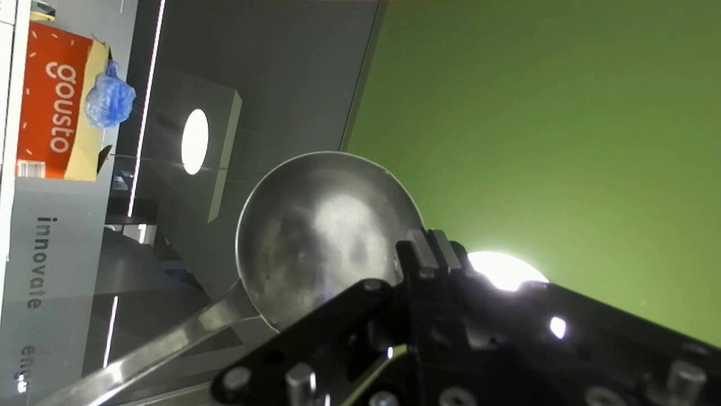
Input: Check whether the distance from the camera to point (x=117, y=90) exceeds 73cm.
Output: Yes
